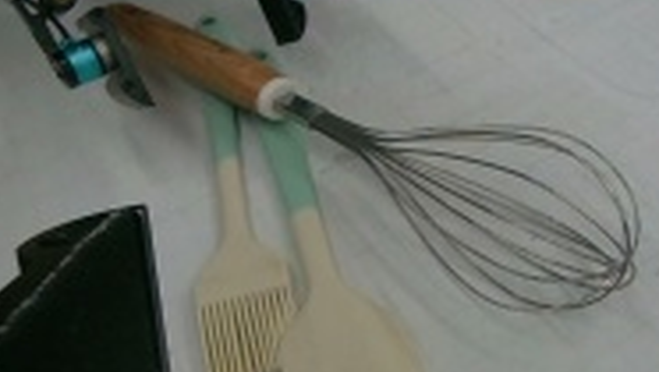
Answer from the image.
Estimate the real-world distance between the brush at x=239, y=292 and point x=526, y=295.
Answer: approximately 9.5 centimetres
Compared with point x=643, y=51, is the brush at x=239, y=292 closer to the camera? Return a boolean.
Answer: true
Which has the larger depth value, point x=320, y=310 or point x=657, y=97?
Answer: point x=657, y=97
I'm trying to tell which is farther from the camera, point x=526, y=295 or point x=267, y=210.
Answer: point x=267, y=210
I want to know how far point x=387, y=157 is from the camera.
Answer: approximately 30.3 centimetres
